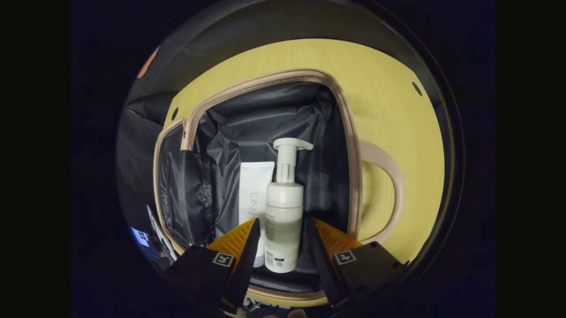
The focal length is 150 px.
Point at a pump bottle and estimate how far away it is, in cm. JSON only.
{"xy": [283, 221], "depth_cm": 12.9}
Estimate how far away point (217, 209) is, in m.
0.220
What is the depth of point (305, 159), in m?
0.168
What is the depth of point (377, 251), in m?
0.062
